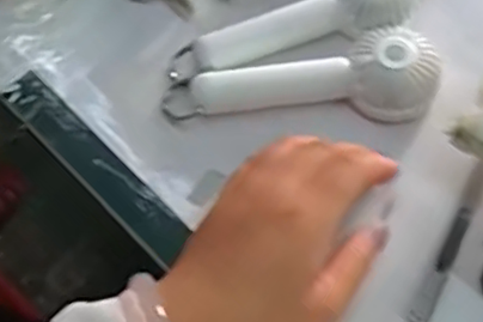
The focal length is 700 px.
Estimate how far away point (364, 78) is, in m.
0.407
